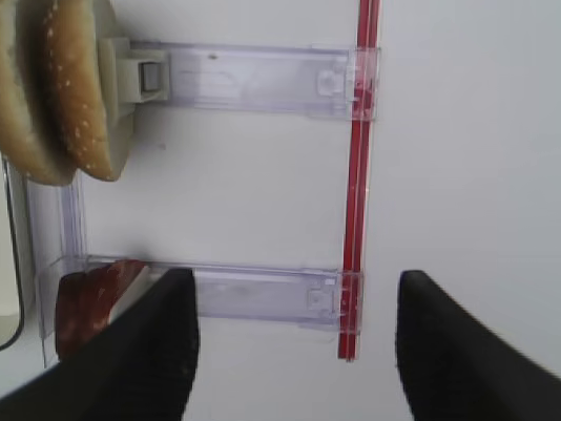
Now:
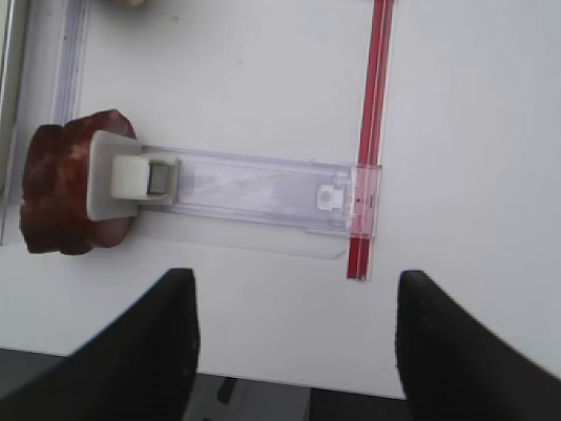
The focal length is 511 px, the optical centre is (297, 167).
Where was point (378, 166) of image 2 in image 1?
[362, 271]
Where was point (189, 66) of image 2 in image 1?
[181, 191]
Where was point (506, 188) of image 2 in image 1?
[474, 287]
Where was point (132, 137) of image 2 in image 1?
[139, 270]
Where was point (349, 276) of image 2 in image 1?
[339, 356]
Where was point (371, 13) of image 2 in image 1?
[349, 136]
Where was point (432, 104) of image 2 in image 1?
[408, 218]
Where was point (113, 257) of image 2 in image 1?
hidden
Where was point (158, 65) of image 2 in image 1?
[152, 191]
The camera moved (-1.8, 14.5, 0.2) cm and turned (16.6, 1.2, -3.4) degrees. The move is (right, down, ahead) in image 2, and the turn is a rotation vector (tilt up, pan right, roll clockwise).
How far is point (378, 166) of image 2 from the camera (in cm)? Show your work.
Same point in image 1: (362, 271)
Lens distortion: small
Corrected for the turn = (362, 271) rotated by (-16.6, -1.2, 3.4) degrees = (346, 443)
Shift in y = 443 - 166 = 277 px
Pixels from centre = 443 - 167 = 276 px
Depth = (focal length * move down - pixels from centre * move ahead) / shift = (511 * 14.5 - 276 * 0.2) / 277 = (7409.5 - 55.2) / 277 = 7354.3 / 277 = 26.5 cm
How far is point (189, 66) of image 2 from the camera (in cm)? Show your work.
Same point in image 1: (181, 191)
Lens distortion: small
Corrected for the turn = (181, 191) rotated by (-16.6, -1.2, 3.4) degrees = (157, 338)
Shift in y = 338 - 66 = 272 px
Pixels from centre = 338 - 167 = 171 px
Depth = (focal length * move down - pixels from centre * move ahead) / shift = (511 * 14.5 - 171 * 0.2) / 272 = (7409.5 - 34.2) / 272 = 7375.3 / 272 = 27.1 cm
